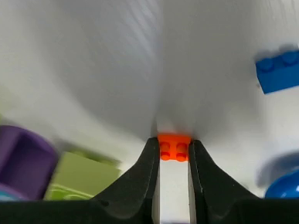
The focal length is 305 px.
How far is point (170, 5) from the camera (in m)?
0.095
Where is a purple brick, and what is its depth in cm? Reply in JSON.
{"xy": [14, 158], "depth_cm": 14.6}
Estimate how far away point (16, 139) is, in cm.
15.0
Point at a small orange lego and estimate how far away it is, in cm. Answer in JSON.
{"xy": [174, 148], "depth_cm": 14.6}
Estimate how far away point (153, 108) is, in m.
0.133
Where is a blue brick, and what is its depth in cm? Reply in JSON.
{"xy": [281, 71], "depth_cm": 10.4}
